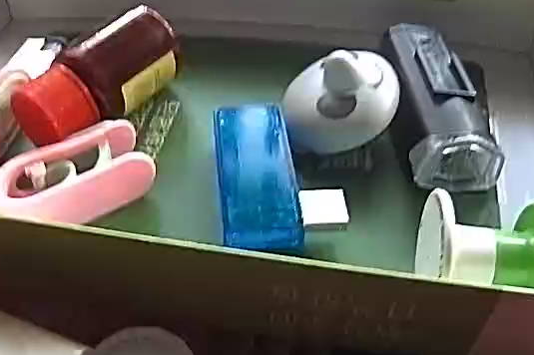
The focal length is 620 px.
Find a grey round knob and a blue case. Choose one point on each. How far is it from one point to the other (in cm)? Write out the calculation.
Grey round knob: pixel (339, 100), depth ≈ 18.4 cm
Blue case: pixel (257, 177), depth ≈ 17.1 cm
Offset across the image ≈ 3.6 cm
Depth offset = 18.4 - 17.1 = 1.3 cm
Distance = √(offset across the image² + depth offset²) = √(3.6² + 1.3²) = 3.8 cm
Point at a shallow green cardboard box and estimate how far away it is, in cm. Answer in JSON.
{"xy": [231, 285], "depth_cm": 13.9}
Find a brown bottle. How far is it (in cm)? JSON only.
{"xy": [105, 80], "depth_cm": 18.9}
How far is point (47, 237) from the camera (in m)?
0.14
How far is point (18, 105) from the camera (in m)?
0.18
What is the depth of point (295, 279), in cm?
13.2
